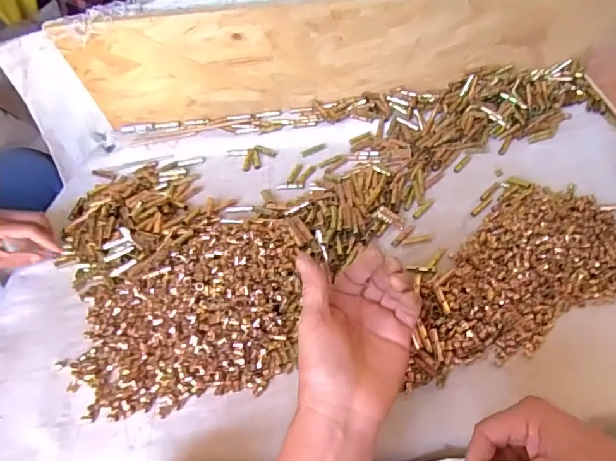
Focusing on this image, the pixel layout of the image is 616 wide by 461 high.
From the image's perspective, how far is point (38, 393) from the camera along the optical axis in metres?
0.57

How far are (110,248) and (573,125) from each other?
0.71 m

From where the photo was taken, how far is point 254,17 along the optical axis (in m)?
0.67

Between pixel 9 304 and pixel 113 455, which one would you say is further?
pixel 9 304

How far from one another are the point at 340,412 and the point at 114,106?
2.244 ft

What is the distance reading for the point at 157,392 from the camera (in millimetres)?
527

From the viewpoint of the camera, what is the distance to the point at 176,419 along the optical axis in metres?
0.51

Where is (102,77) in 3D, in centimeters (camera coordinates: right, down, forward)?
(-31.7, -24.2, 78.1)

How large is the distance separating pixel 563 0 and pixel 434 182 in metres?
0.34

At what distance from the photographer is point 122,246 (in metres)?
0.66

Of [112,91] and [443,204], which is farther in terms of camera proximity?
[112,91]

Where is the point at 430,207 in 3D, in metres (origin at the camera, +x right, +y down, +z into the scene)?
(0.175, -0.032, 0.625)

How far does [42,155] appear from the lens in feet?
2.91

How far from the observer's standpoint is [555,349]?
1.536 ft

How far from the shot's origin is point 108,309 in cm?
61.9

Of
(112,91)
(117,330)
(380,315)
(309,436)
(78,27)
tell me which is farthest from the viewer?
(112,91)

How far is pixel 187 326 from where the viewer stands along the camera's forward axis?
0.55 m

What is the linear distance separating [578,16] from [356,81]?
36.9cm

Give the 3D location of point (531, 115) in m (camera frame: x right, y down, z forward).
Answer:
(0.367, -0.190, 0.695)

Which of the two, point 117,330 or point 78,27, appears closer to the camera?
point 117,330

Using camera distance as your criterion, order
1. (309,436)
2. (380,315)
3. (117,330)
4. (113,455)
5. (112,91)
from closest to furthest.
(309,436) → (380,315) → (113,455) → (117,330) → (112,91)

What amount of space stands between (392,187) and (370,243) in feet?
0.34

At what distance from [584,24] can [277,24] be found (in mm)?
489
